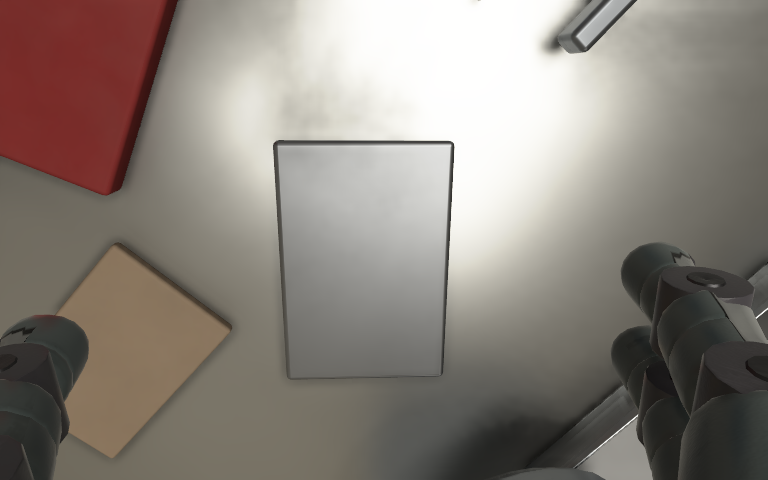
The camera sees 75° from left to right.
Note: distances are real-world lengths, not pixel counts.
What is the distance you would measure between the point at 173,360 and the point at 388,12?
283mm

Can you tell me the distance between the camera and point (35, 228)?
34.2 cm

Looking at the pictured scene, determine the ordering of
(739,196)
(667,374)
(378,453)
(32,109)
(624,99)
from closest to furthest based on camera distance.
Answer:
1. (667,374)
2. (32,109)
3. (624,99)
4. (739,196)
5. (378,453)

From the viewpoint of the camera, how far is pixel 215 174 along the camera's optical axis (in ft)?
1.104

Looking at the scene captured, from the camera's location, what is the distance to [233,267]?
14.08 inches

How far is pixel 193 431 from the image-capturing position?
39.8 cm

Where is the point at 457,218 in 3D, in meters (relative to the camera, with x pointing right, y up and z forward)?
(0.052, 0.015, 0.355)

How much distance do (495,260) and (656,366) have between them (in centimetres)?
25.5

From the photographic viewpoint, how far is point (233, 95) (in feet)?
1.055

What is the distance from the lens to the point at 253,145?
0.332 m

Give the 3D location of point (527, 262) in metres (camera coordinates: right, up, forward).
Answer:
(0.105, -0.016, 0.368)

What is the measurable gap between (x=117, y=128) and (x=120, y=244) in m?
0.084

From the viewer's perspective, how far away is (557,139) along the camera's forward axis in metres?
0.341

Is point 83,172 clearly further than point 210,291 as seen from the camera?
No

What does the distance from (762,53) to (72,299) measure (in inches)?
19.42

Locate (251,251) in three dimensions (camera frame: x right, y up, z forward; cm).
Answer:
(-9.4, -0.8, 35.5)

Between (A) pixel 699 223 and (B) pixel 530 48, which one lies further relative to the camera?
(A) pixel 699 223

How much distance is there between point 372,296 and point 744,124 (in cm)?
28.3

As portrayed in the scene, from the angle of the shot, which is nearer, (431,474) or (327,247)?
(327,247)

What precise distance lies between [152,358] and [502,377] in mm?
265

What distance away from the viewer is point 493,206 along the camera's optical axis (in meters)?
0.353

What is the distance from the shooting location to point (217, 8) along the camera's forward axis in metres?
0.306

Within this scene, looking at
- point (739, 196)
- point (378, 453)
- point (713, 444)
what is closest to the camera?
point (713, 444)
